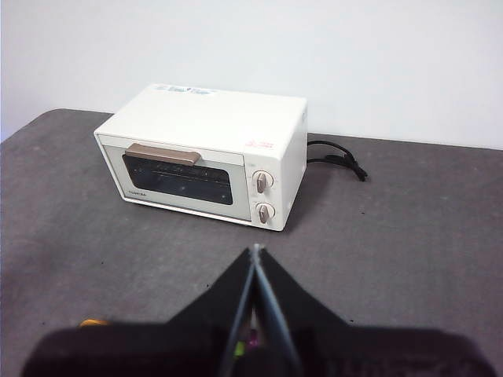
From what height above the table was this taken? About 53.9 centimetres.
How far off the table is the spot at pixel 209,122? About 20.2 centimetres.
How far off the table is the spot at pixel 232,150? About 20.1 centimetres.
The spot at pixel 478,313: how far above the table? About 0.0 centimetres.
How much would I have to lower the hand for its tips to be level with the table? About 43.1 centimetres.
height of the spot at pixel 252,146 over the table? About 20.1 centimetres.
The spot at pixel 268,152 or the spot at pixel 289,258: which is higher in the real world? The spot at pixel 268,152.
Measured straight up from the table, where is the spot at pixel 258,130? About 20.1 centimetres.
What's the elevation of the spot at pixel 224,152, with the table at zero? About 19.6 centimetres.
